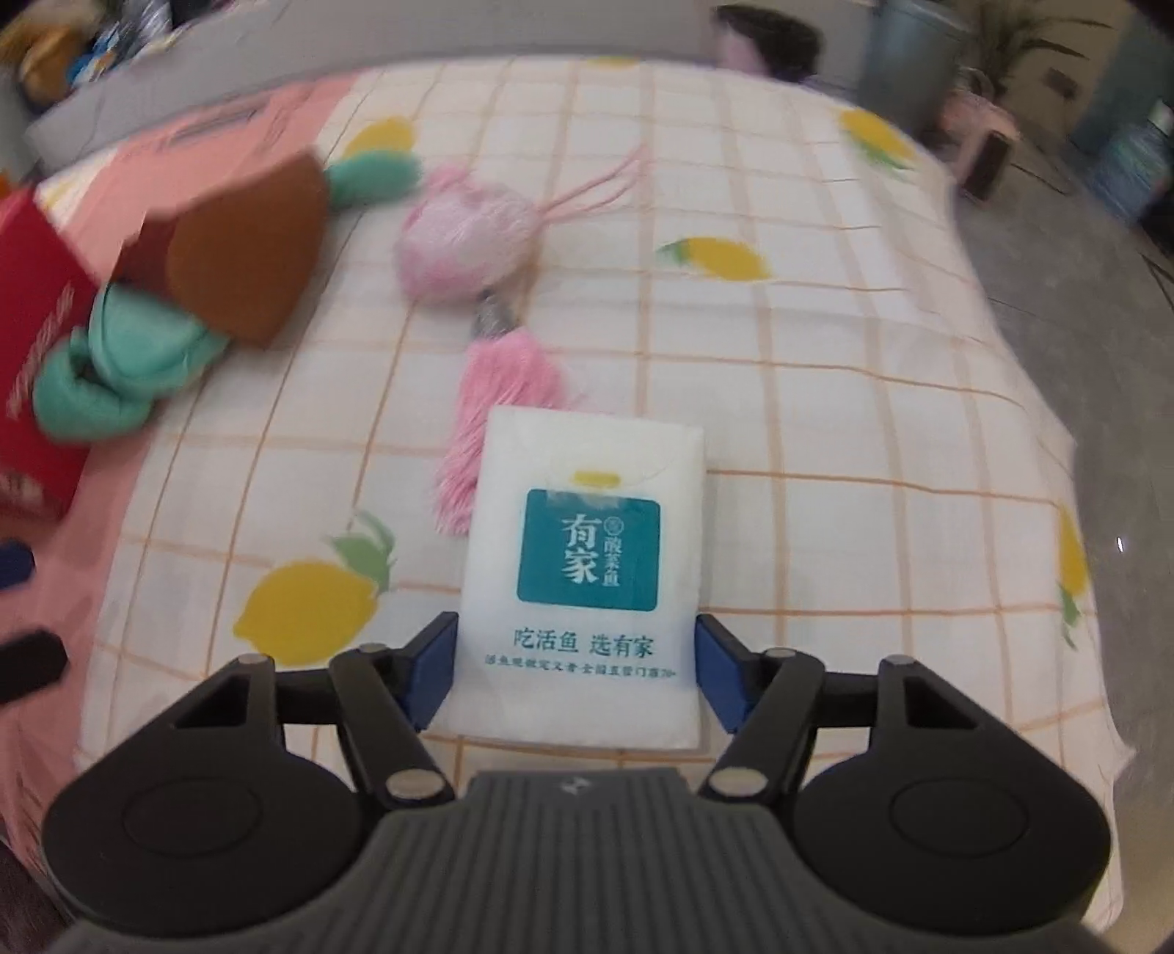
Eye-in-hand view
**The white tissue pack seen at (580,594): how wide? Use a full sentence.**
The width of the white tissue pack seen at (580,594) is 60 millimetres.

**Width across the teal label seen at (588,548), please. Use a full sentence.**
The estimated width of the teal label seen at (588,548) is 35 millimetres.

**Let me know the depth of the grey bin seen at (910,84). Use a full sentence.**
The distance between the lens and the grey bin seen at (910,84) is 863 millimetres.

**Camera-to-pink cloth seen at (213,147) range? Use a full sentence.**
The z-distance from the camera to the pink cloth seen at (213,147) is 284 millimetres.

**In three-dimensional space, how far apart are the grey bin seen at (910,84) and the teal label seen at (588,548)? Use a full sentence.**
Measured point to point, the grey bin seen at (910,84) and the teal label seen at (588,548) are 1477 millimetres apart.

